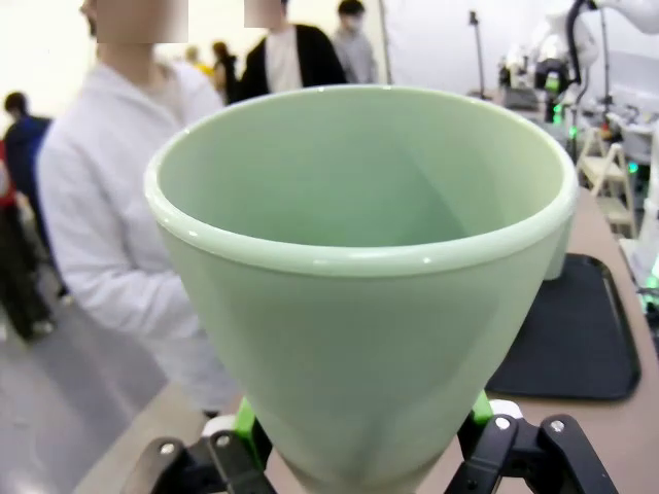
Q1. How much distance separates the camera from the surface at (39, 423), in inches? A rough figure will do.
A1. 54 in

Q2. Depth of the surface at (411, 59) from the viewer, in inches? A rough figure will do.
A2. 120 in

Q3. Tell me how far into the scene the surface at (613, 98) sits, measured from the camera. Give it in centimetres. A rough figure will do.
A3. 186 cm

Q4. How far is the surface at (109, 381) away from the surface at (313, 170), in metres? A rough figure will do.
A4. 2.04 m

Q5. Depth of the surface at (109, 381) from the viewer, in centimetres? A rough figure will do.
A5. 164 cm

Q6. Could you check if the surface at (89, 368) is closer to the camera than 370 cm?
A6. yep

